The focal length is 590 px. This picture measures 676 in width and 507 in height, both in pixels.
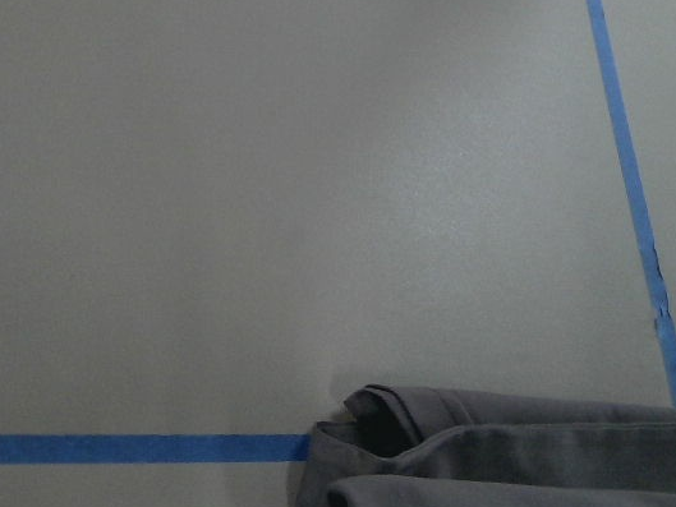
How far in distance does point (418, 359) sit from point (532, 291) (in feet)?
0.214

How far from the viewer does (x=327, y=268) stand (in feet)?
0.844

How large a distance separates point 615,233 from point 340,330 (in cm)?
14.8

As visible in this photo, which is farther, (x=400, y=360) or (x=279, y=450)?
(x=400, y=360)

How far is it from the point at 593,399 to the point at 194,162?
0.664ft

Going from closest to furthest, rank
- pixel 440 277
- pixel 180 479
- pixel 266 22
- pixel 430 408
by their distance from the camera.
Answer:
pixel 180 479 < pixel 430 408 < pixel 440 277 < pixel 266 22

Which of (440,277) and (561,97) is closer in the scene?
(440,277)

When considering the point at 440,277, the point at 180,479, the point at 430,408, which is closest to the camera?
the point at 180,479

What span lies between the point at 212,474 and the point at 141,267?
0.086m

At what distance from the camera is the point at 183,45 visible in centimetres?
28.5

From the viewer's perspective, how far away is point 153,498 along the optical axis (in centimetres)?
21.4

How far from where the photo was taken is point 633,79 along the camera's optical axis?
331 millimetres

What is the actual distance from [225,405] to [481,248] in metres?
0.133

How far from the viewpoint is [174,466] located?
0.218 m

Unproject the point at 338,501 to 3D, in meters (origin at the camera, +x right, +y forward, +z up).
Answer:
(0.000, 0.218, -0.091)

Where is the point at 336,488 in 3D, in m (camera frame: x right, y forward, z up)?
(0.000, 0.218, -0.086)

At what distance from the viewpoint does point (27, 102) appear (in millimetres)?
260

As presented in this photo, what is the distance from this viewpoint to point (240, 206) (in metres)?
0.260

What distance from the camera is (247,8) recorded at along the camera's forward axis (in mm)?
299

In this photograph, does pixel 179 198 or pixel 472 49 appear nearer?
pixel 179 198

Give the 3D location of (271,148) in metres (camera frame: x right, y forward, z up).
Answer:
(-0.031, 0.273, 0.048)

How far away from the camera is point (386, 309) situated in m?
0.255

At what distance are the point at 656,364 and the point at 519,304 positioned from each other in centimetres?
6.9
